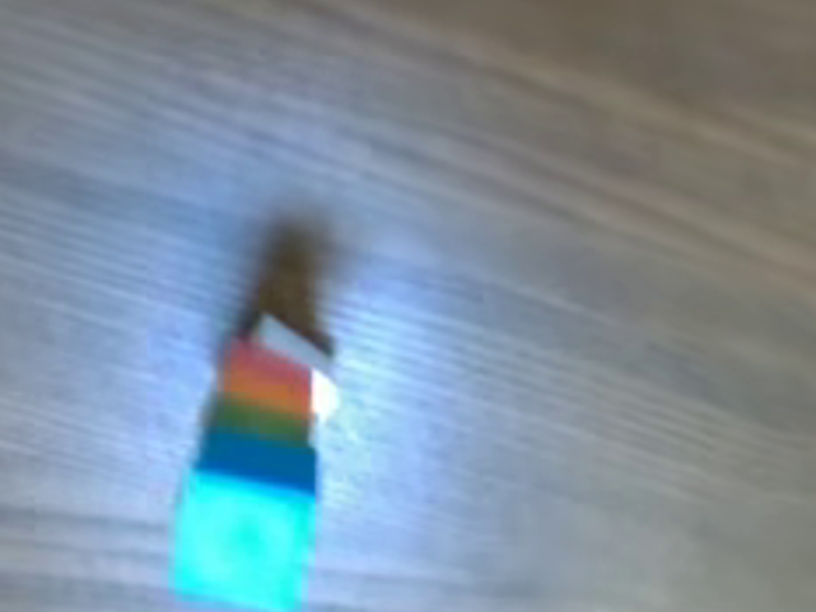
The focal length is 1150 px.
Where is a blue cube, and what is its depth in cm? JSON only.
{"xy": [243, 519], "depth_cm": 23.0}
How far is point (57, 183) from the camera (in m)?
0.345
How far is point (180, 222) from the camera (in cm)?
34.8
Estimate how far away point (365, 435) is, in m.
0.360
